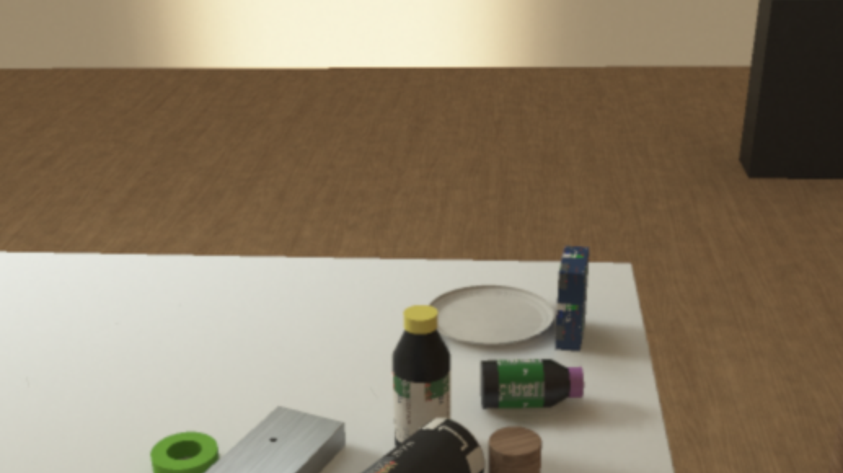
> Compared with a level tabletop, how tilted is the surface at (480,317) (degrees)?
Roughly 0 deg.
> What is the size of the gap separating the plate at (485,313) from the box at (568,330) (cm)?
Roughly 0.7 centimetres.
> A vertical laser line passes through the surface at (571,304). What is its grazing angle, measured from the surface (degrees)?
Roughly 0 deg.
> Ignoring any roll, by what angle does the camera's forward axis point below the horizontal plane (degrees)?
Roughly 23 deg.
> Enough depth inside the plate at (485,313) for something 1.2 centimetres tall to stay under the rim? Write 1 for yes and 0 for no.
0
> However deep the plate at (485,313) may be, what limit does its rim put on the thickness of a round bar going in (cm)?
Roughly 14.1 centimetres.
